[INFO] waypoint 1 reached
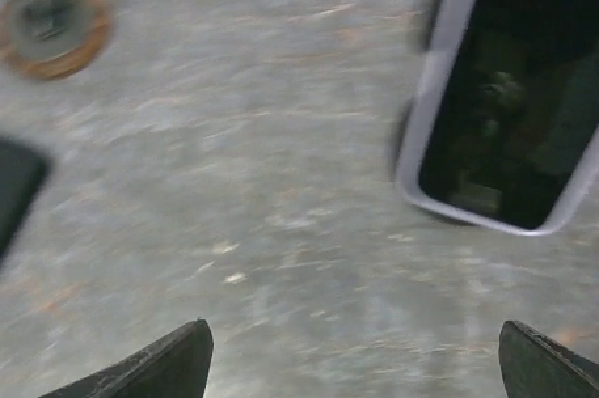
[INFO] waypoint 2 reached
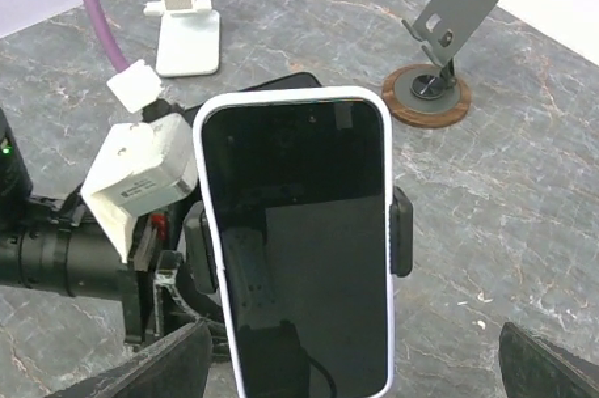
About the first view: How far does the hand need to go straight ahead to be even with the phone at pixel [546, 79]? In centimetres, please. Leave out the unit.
9.3
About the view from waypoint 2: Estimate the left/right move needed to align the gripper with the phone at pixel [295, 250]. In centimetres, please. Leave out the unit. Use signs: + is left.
2.5
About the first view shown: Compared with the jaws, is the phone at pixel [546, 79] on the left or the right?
right
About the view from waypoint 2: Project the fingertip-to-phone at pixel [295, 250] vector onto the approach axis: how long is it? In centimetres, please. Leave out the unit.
6.3
